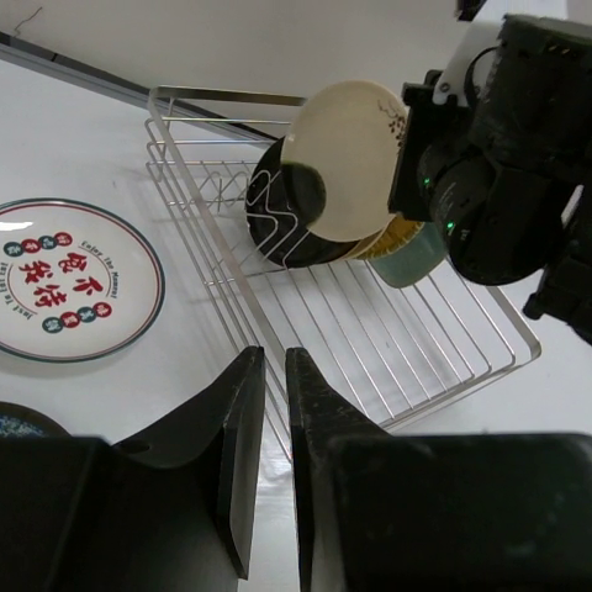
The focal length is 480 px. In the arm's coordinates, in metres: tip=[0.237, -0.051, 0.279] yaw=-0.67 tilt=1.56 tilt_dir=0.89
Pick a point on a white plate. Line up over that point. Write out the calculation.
White plate: at (54, 280)
Where the gripper would land: (129, 539)
Gap right in the picture ~ -0.107 m
Gap up in the picture ~ 0.204 m
Picture right, in the arm's axes = (cos(yaw), sin(yaw)) = (cos(-0.67), sin(-0.67)) = (0.784, -0.621)
Picture up, in the arm's axes = (-sin(yaw), cos(yaw)) = (0.621, 0.784)
Move = gap right * picture right + gap up * picture up = -0.107 * (0.784, -0.621) + 0.204 * (0.621, 0.784) = (0.043, 0.226) m
Target = tip + move = (0.237, -0.051) + (0.043, 0.226) = (0.280, 0.175) m
Distance to move = sqrt(0.043**2 + 0.226**2) = 0.230 m
Lined up already (within 0.02 m)? 0.230 >= 0.02, so no
